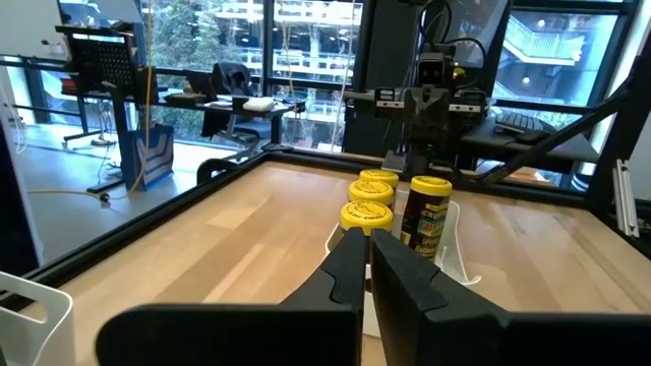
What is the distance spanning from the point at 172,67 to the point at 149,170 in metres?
1.434

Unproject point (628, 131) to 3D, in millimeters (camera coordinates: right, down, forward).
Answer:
(565, -103, 615)

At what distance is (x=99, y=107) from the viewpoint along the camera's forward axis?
3610 mm

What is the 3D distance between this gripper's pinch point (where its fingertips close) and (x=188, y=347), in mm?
78

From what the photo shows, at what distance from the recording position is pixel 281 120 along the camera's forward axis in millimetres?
2441

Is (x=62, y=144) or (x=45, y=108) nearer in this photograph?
(x=62, y=144)

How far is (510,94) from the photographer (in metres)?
3.321

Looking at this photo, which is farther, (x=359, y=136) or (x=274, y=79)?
(x=274, y=79)

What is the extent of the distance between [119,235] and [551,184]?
2.859 ft

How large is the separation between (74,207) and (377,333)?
2.767 meters

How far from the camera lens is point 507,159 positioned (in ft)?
3.092

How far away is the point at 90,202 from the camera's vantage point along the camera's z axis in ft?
7.984

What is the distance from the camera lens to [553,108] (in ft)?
10.684

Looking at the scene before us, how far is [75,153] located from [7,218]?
265.0cm

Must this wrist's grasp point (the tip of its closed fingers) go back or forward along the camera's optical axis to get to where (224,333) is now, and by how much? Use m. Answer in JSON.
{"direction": "back", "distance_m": 0.074}

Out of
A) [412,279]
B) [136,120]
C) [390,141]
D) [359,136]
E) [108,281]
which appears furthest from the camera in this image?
[136,120]

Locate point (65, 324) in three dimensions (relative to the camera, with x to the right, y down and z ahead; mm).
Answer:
(-164, 87, 203)

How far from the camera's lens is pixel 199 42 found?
3.487m

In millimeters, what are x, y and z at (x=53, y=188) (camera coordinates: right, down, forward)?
(-2185, 19, 2586)

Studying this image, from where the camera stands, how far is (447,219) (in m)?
0.431

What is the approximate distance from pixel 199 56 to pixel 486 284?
3824 millimetres

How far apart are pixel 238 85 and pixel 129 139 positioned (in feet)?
3.693

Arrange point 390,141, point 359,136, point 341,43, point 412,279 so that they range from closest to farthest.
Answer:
point 412,279, point 390,141, point 359,136, point 341,43

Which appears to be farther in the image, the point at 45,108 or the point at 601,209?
the point at 45,108

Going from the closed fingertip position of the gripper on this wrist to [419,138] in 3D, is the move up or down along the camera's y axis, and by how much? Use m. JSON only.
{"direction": "up", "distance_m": 0.120}

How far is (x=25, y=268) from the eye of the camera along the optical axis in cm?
134.9

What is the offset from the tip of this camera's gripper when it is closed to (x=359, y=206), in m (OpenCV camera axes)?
(0.019, 0.001, 0.204)
